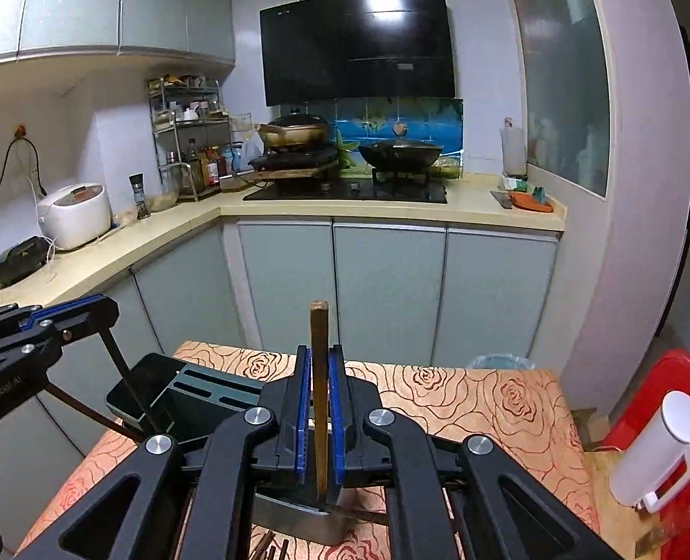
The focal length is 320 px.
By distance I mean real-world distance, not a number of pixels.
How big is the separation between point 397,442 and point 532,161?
4.650 feet

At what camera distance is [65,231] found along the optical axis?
2.399 feet

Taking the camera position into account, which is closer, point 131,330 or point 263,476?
point 263,476

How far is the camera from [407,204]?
95.8cm

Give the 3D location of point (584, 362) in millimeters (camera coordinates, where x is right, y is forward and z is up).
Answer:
(693, 689, -233)

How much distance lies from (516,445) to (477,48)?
147.8cm

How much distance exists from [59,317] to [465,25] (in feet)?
5.300

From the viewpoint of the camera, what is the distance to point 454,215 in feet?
2.946

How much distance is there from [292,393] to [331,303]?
107.0 cm

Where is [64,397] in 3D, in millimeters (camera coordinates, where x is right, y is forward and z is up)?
(-174, 128, -75)

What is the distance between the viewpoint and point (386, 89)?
1.145 m

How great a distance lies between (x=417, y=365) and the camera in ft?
3.892

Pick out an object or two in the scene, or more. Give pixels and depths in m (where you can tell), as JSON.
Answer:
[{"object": "bin", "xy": [502, 362]}, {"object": "light wooden chopstick", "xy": [320, 353], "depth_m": 0.106}, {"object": "white kettle", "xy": [661, 451]}, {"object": "counter", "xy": [169, 235], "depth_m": 0.852}, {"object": "red stool", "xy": [682, 384]}]

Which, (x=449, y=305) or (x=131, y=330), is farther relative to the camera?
(x=449, y=305)

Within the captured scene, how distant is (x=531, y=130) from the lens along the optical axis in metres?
1.079

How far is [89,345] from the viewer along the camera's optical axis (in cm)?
59.1

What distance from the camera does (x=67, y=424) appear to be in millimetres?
492

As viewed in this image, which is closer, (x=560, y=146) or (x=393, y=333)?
(x=560, y=146)
